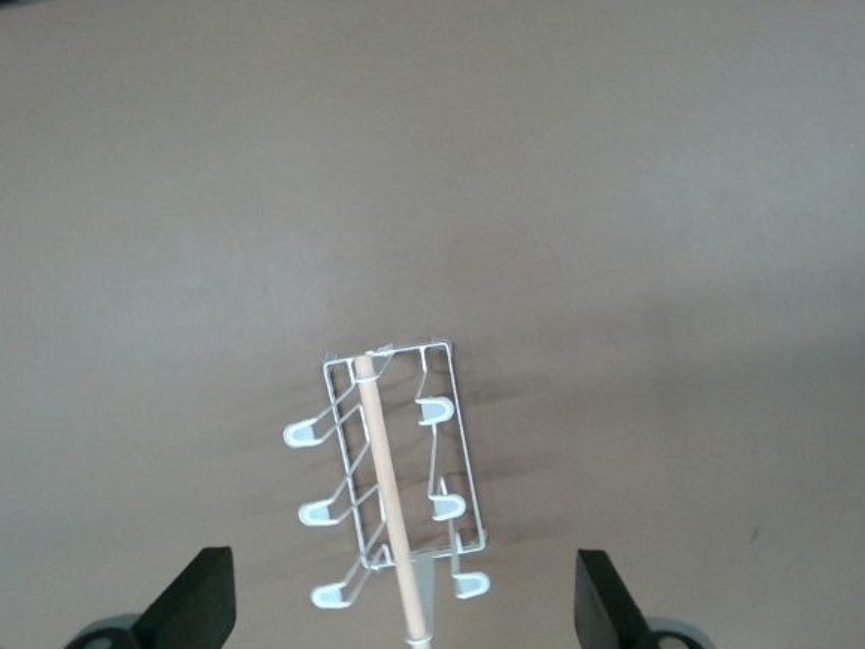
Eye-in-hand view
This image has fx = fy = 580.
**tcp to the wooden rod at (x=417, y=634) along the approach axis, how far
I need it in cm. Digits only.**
27.6

